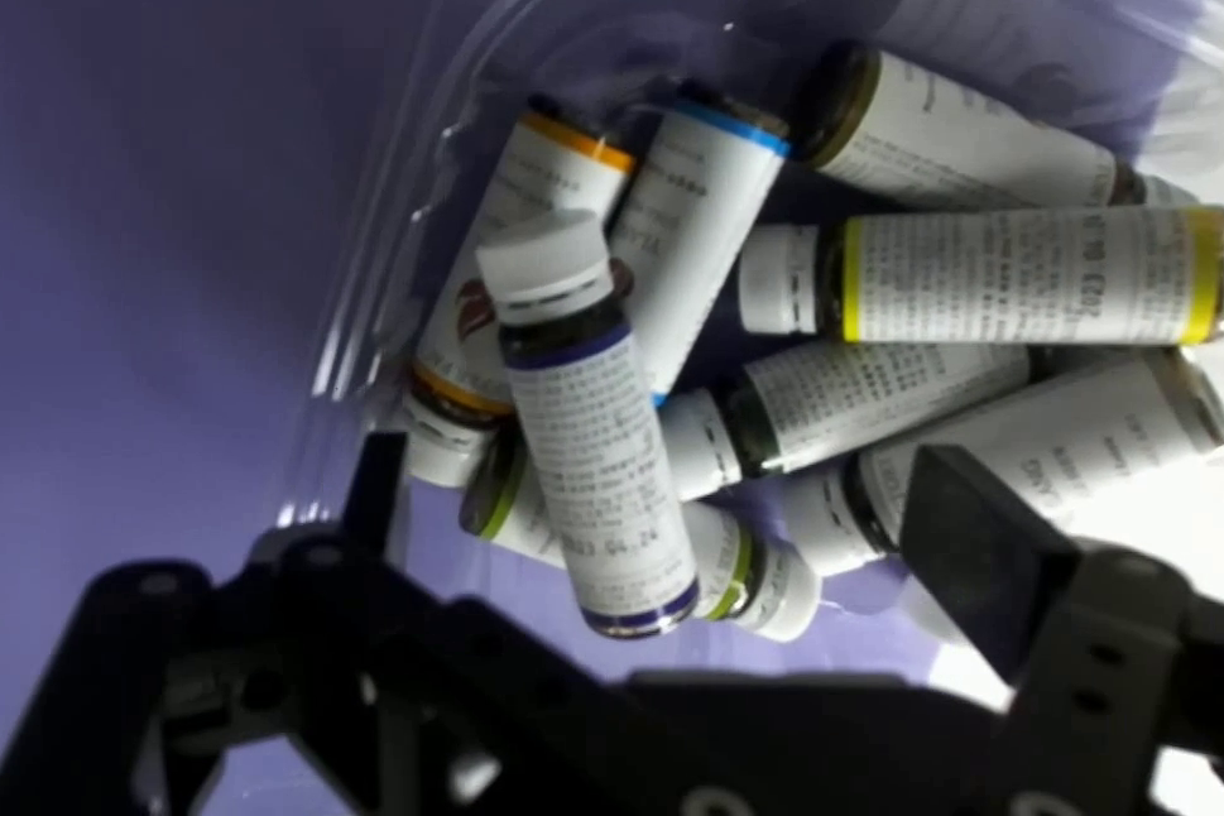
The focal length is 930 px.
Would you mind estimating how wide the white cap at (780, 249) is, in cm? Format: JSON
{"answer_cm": 1.4}
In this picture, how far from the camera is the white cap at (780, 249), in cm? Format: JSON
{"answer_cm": 17.6}
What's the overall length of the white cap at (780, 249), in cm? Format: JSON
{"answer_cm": 2.1}
